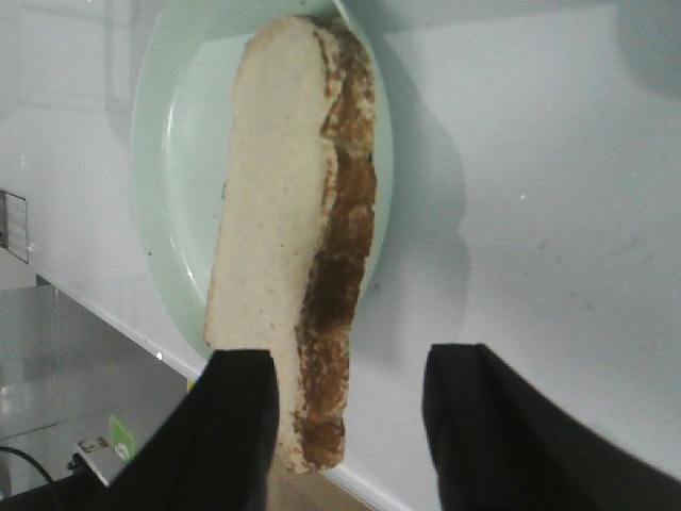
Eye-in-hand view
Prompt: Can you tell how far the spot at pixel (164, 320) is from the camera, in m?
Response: In camera coordinates, the spot at pixel (164, 320) has a depth of 0.336 m.

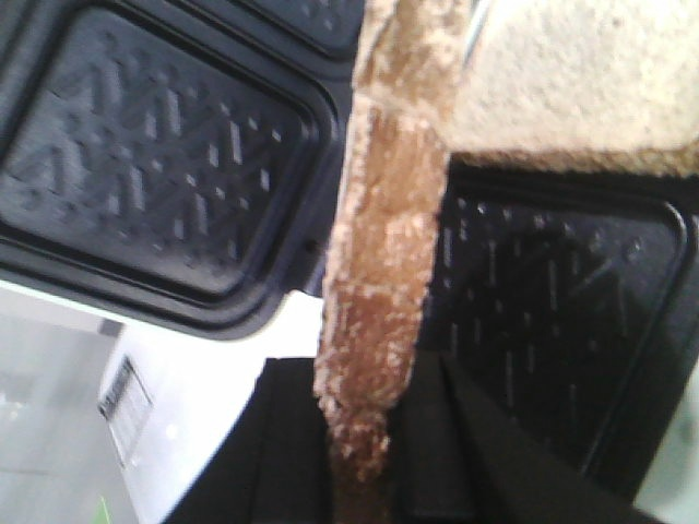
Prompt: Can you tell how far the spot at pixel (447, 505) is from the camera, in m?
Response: In camera coordinates, the spot at pixel (447, 505) has a depth of 0.080 m.

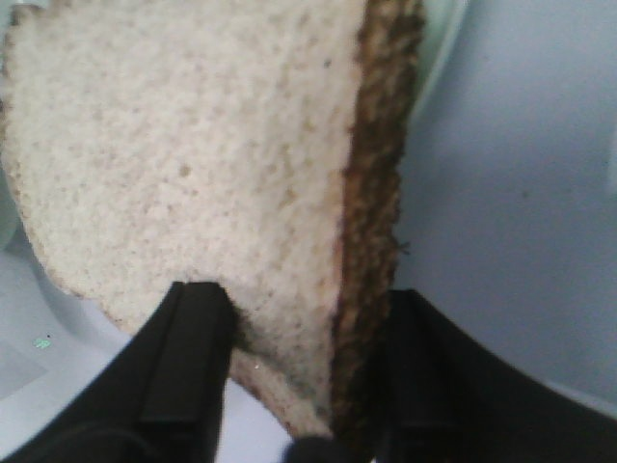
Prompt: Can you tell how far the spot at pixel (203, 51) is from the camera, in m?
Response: In camera coordinates, the spot at pixel (203, 51) has a depth of 0.093 m.

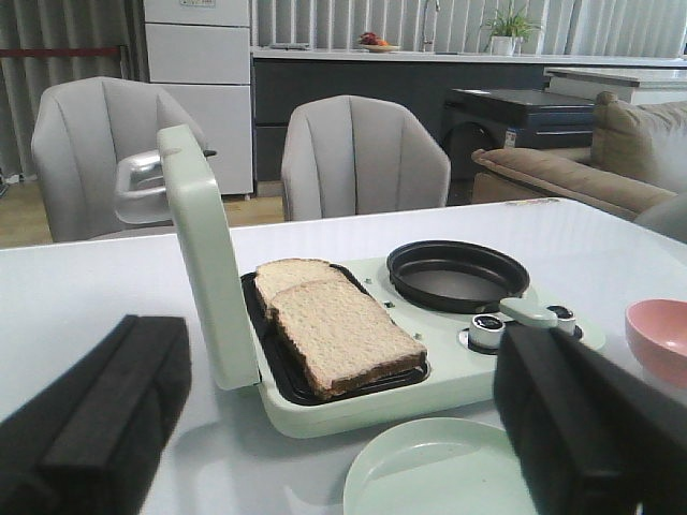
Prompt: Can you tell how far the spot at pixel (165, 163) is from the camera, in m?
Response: In camera coordinates, the spot at pixel (165, 163) has a depth of 0.401 m.

